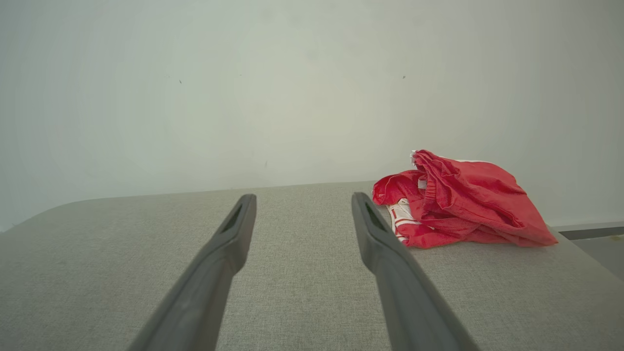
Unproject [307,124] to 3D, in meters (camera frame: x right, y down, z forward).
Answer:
(-0.008, -0.133, 0.630)

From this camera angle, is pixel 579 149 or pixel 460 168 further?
pixel 579 149

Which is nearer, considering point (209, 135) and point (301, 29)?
point (301, 29)

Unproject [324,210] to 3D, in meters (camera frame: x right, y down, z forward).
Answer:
(0.023, 0.060, 0.401)

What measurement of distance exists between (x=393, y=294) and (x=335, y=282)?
0.215 metres

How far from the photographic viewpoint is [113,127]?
66.5 centimetres

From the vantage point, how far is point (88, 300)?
0.879ft

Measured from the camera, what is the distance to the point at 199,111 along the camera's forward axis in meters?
0.633

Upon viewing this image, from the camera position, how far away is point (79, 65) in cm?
60.7

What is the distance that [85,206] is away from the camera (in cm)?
51.9

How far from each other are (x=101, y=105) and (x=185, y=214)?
0.493 m

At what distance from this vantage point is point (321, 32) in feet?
1.803

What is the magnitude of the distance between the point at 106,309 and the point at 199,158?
47.9 centimetres

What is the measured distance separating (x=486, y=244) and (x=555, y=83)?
547 mm

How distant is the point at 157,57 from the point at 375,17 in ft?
1.754

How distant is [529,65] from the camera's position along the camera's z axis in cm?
54.6

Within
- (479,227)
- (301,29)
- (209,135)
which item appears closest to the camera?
(479,227)

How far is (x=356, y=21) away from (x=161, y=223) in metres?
0.574

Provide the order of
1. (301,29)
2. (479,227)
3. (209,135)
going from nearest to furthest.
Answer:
(479,227), (301,29), (209,135)

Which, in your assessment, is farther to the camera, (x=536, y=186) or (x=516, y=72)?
(x=536, y=186)

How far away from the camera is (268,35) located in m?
0.558

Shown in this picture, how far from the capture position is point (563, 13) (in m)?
0.499

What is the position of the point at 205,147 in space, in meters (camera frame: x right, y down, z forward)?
(-0.295, -0.075, 0.671)
